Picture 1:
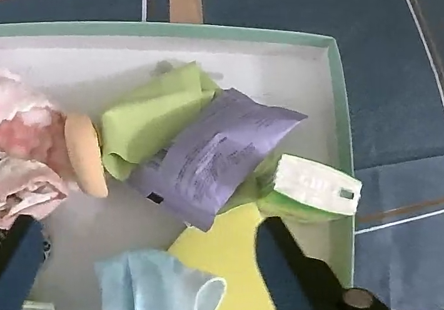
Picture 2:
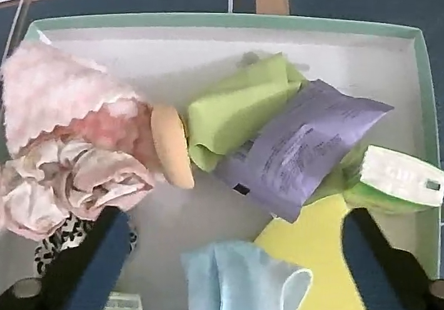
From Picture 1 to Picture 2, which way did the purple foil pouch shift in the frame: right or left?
right
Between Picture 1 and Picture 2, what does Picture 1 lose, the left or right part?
left
